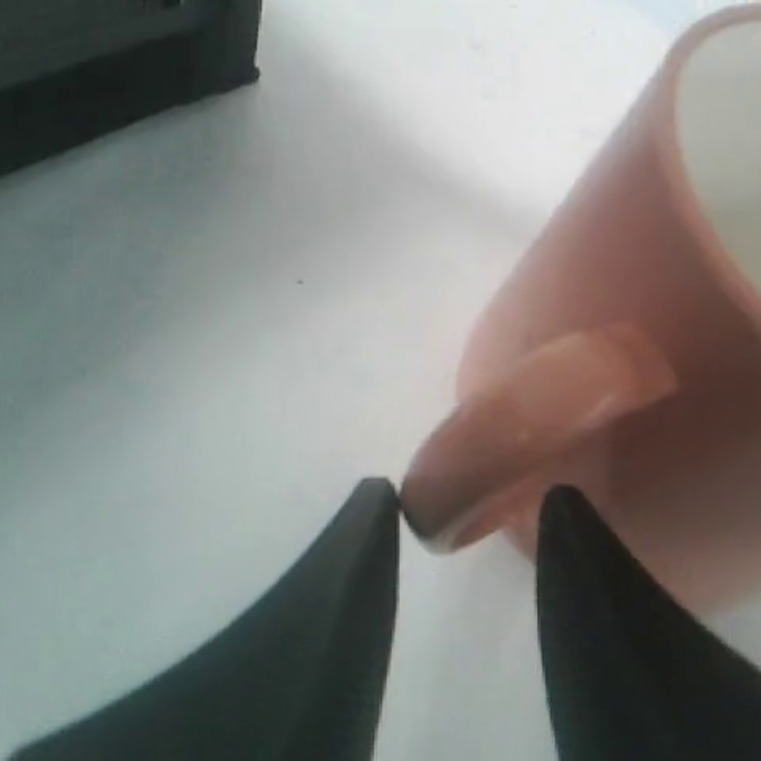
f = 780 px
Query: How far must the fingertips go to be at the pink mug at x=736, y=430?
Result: ~1.7 in
